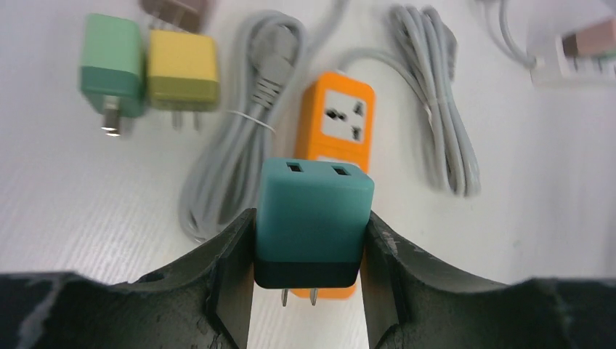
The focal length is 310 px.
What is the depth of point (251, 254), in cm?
12.1
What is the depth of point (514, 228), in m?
0.325
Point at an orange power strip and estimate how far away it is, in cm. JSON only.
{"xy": [334, 127], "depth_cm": 22.4}
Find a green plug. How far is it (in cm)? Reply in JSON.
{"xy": [112, 54], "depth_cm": 16.9}
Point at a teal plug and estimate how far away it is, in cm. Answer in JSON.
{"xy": [315, 200], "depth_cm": 11.3}
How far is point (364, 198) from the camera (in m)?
0.117
